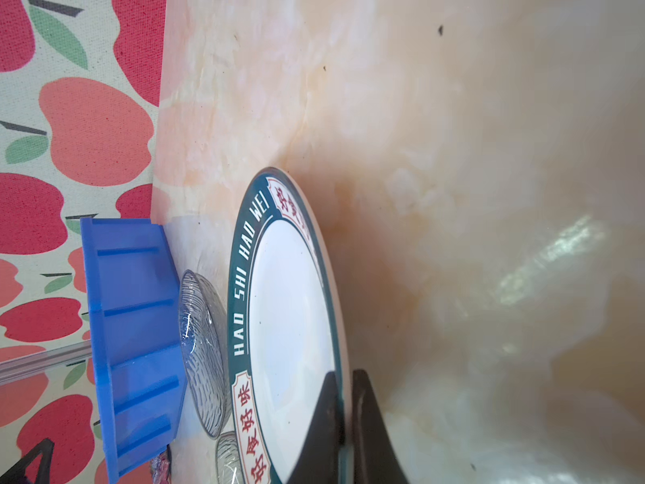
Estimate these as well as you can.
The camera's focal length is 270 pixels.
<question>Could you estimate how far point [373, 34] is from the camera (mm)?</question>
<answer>106</answer>
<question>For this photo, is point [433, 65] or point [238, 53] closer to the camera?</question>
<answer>point [433, 65]</answer>
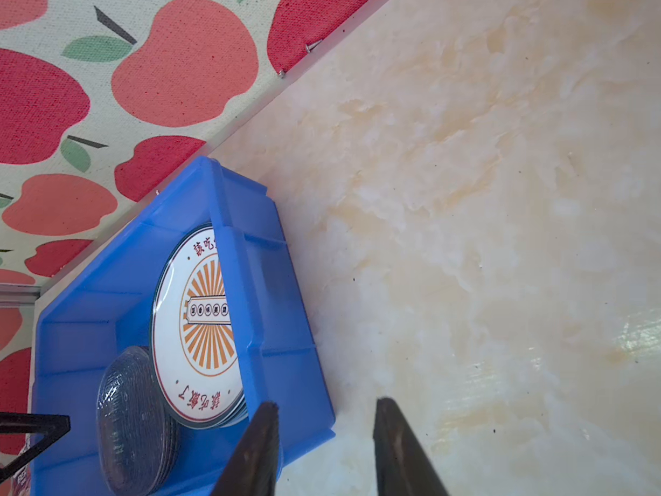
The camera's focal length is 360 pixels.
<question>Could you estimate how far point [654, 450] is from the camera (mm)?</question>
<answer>206</answer>
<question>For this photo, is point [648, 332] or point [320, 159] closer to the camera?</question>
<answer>point [648, 332]</answer>
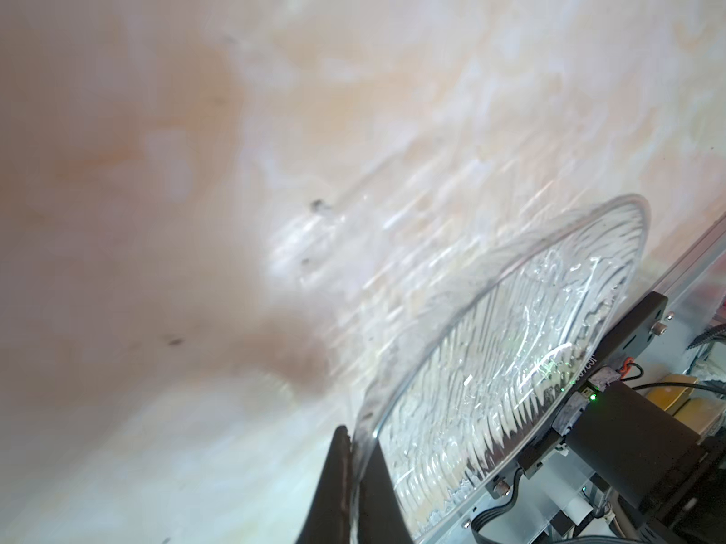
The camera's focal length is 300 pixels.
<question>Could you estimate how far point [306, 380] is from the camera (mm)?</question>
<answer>99</answer>
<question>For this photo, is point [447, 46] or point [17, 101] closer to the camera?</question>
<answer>point [17, 101]</answer>
